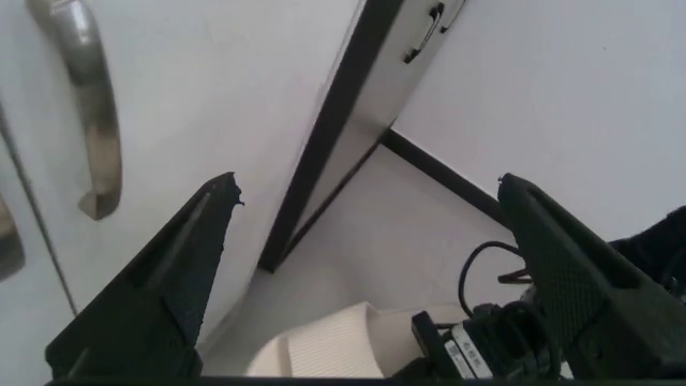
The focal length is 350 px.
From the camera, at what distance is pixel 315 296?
88.4cm

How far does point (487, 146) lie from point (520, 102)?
189mm

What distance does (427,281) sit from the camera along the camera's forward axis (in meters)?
1.064

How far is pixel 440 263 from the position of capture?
1.135 meters

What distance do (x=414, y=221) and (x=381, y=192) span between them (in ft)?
0.502

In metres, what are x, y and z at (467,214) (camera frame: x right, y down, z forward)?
(0.500, 0.068, 1.362)

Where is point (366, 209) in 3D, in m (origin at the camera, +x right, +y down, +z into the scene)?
(0.083, 0.040, 1.147)

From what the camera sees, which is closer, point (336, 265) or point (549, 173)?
point (336, 265)

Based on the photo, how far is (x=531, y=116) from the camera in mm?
1137

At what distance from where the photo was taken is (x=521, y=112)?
3.752ft

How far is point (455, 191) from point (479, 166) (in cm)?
14.1

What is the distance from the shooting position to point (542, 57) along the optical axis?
101.4 centimetres

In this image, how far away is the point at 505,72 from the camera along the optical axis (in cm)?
108.9

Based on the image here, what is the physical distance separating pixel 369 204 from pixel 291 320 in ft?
1.598

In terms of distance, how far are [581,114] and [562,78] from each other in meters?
0.129

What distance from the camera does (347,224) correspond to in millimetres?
1077

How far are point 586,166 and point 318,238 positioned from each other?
2.899ft

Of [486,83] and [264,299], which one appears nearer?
[264,299]

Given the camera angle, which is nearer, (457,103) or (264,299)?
(264,299)

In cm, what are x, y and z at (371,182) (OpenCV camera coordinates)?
(10.6, -5.2, 121.2)

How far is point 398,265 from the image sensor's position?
105.4 cm
